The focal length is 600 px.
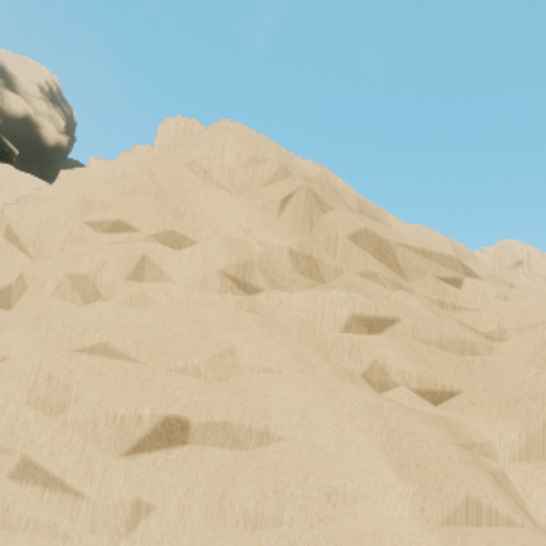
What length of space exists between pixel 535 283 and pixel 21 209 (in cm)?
5433

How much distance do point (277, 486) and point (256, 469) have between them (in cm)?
16

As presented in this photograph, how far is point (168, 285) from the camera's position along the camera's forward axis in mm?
4007

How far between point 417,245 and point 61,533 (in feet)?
10.9

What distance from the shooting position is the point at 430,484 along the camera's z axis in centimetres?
237

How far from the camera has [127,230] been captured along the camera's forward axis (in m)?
4.62

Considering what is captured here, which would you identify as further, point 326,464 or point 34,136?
point 34,136

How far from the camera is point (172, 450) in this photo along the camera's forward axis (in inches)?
105

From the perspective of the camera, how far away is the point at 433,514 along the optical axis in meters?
2.27

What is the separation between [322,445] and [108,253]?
2326 mm

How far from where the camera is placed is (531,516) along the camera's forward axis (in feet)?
7.89

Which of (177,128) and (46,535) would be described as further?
(177,128)

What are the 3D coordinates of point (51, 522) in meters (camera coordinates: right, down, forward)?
(-0.94, 1.07, 2.51)

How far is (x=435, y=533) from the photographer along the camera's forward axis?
220 cm

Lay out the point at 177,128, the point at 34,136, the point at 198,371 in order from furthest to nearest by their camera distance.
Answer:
the point at 34,136
the point at 177,128
the point at 198,371

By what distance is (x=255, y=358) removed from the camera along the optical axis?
3.16 m

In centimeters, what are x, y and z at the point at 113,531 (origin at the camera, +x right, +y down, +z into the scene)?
(-68, 111, 248)

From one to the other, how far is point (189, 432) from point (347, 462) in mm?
741

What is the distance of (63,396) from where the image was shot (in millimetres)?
2893

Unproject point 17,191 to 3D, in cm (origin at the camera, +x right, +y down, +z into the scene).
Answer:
(-2676, -789, 6933)

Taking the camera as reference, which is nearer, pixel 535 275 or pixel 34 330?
pixel 34 330

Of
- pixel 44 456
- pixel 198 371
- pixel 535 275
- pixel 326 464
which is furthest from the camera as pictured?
pixel 535 275

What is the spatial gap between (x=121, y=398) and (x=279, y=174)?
2.59m
